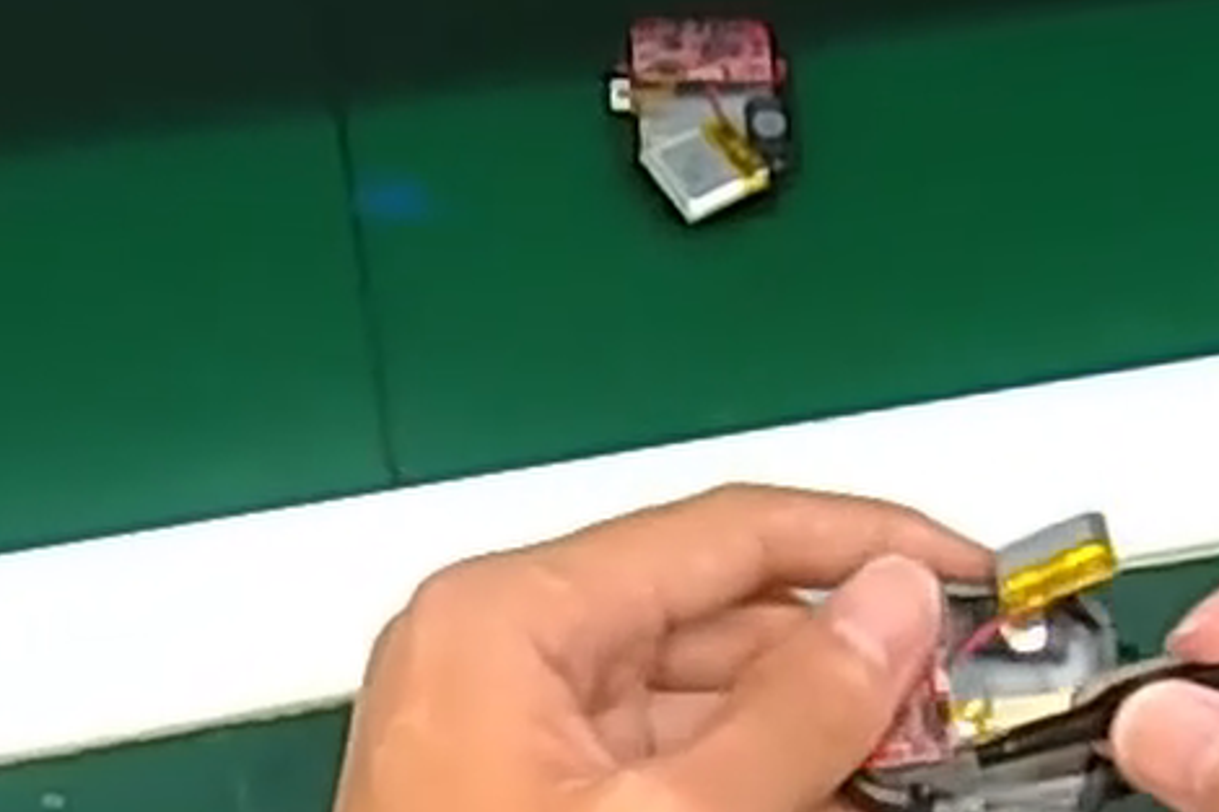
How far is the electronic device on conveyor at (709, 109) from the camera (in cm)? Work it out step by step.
Edge pixels: (695, 16), (695, 225)
True size ≈ 4.5 cm
Size in the image = 225 - 16 = 209 px
Focal length ≈ 2020 px
Distance from the camera = focal length × true size / size in the image = 2020 × 4.5 / 209 = 43.5 cm
